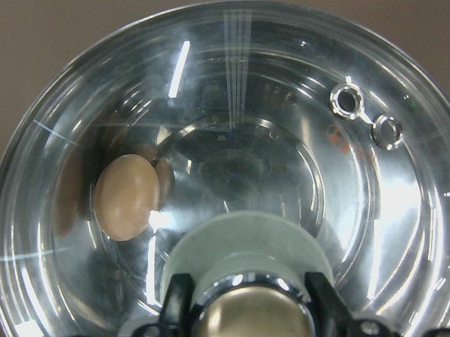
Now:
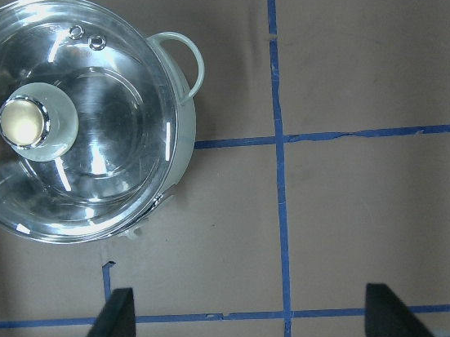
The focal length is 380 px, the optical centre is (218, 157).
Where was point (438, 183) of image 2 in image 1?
out of view
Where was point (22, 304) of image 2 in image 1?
out of view
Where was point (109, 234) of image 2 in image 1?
out of view
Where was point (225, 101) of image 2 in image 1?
hidden
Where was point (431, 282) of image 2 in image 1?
out of view
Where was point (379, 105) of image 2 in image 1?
out of view
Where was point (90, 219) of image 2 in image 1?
out of view
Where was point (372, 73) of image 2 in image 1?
out of view
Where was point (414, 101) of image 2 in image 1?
out of view
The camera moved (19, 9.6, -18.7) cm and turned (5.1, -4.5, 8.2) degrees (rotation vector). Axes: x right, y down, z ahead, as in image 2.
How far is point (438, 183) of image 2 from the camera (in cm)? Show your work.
Same point in image 1: out of view, so can't triangulate
Depth by eye ≈ 48.4 cm
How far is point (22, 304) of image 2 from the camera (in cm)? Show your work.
Same point in image 1: out of view, so can't triangulate
Depth by eye ≈ 53.5 cm
